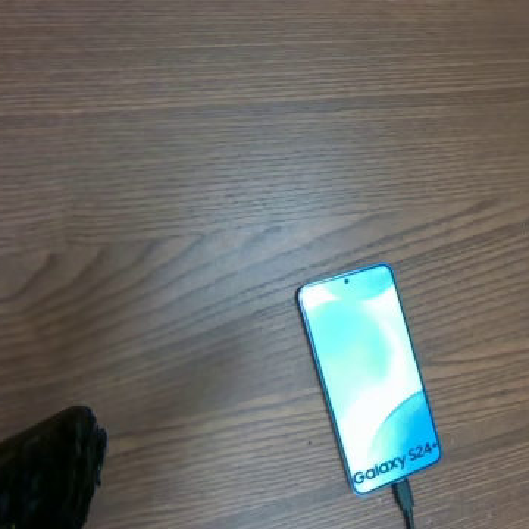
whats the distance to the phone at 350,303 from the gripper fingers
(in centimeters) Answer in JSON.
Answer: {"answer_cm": 25.7}
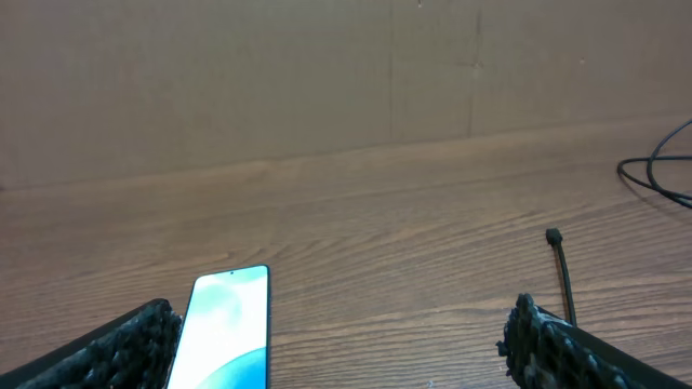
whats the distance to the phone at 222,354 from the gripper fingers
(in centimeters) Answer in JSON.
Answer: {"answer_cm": 22.6}
